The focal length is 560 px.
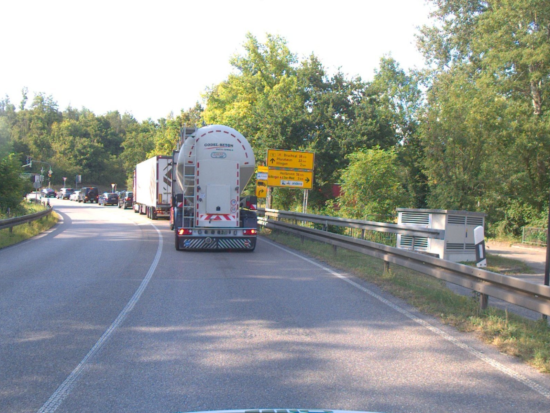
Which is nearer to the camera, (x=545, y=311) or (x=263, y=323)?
(x=545, y=311)

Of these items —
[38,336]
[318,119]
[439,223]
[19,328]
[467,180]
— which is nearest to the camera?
[38,336]

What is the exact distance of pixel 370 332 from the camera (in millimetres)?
6740

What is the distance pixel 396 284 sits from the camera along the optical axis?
410 inches

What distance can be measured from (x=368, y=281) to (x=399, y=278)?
2.68 ft

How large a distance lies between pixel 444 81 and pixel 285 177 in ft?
71.9

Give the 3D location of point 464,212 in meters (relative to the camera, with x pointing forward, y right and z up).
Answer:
(20.50, 6.92, -0.20)

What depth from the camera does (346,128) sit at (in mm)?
38573

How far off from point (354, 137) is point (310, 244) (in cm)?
2005

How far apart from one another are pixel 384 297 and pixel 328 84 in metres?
33.9

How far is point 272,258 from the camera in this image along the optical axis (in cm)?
1545

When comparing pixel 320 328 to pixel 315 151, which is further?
pixel 315 151

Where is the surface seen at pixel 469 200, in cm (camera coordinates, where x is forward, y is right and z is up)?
(2270, 786, 22)

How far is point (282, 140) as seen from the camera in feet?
121

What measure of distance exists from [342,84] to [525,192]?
15.5 metres

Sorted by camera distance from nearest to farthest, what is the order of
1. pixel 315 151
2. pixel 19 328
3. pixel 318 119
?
pixel 19 328
pixel 315 151
pixel 318 119

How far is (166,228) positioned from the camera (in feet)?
96.2

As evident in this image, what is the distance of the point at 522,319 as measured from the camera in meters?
8.10

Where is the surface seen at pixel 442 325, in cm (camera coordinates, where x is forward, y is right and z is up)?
(729, 218, -147)

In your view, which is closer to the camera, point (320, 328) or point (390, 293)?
point (320, 328)

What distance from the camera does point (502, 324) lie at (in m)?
7.09

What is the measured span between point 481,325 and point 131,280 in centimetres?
645

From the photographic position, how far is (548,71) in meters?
31.7
